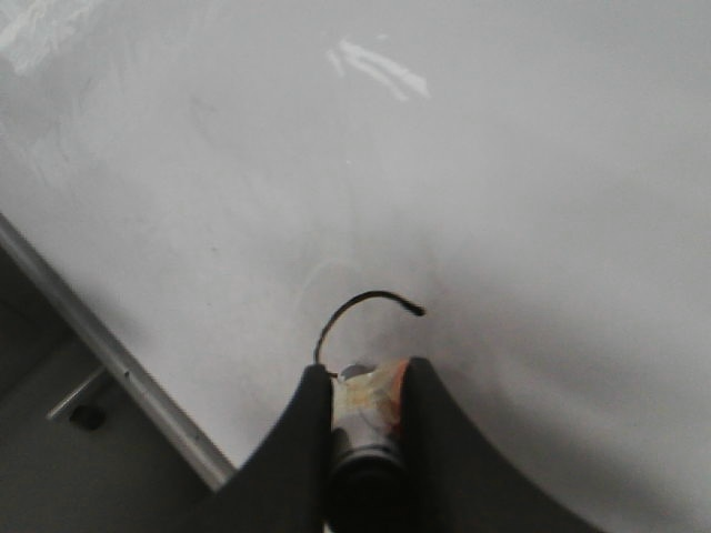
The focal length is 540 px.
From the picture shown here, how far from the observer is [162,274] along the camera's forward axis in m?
0.283

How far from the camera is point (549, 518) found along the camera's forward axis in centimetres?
6.2

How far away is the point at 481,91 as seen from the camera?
169 mm

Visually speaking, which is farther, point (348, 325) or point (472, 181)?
point (348, 325)

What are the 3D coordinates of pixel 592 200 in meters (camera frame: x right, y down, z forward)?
(0.067, -0.016, 0.157)

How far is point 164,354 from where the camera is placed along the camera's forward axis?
294mm

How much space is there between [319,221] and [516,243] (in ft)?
0.262

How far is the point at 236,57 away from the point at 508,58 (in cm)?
11.7

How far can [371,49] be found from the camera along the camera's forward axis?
0.619 feet

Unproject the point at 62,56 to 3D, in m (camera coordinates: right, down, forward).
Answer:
(-0.163, -0.109, 0.301)

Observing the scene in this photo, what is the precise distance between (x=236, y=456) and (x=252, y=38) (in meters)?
0.196

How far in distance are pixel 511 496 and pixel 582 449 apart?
0.401 ft

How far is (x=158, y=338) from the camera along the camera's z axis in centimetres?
29.5

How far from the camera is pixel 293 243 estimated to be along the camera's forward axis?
0.744 feet

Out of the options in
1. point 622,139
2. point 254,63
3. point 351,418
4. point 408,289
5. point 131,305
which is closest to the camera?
point 351,418

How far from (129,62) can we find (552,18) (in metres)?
0.204

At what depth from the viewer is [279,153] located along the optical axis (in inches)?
8.75

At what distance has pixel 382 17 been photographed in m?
0.184

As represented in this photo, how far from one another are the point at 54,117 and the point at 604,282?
1.008ft

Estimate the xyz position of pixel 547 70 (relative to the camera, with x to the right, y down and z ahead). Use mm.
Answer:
(54, -53, 157)

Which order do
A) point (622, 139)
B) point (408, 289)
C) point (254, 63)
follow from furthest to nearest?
point (254, 63)
point (408, 289)
point (622, 139)

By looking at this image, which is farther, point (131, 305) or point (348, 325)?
point (131, 305)
